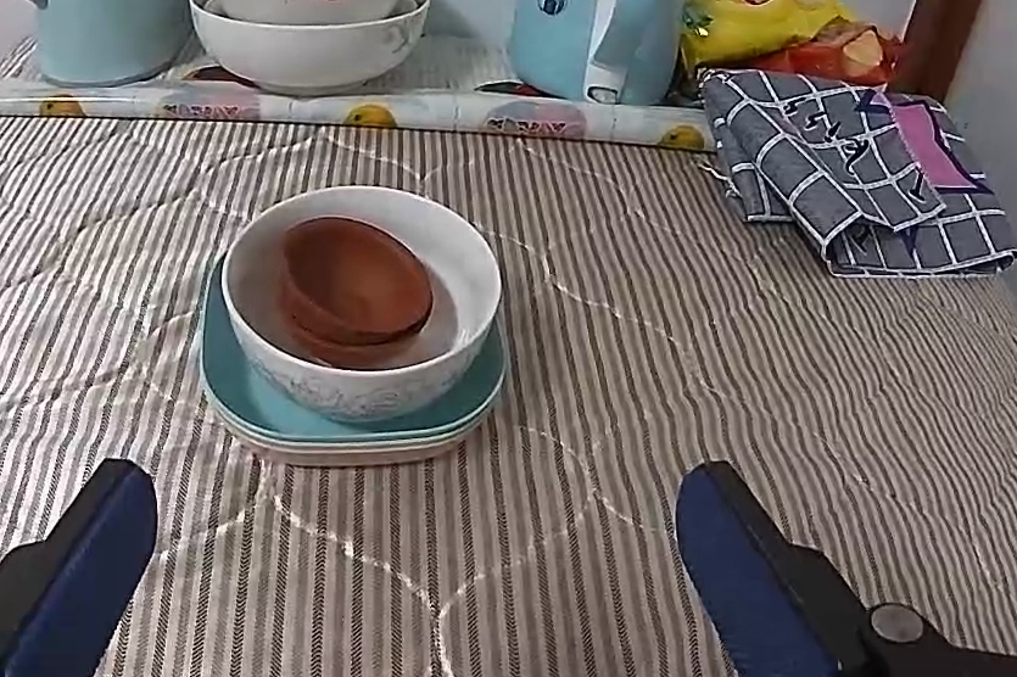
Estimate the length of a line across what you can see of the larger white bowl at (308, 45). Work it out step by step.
Physical span ≈ 16.7 cm
Opposite edges: (197, 34), (414, 46)
Span in pixels = √((414 − 197)² + (46 − 34)²) = 217 px
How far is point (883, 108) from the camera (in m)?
0.529
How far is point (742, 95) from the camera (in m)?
0.520
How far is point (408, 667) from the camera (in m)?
0.264
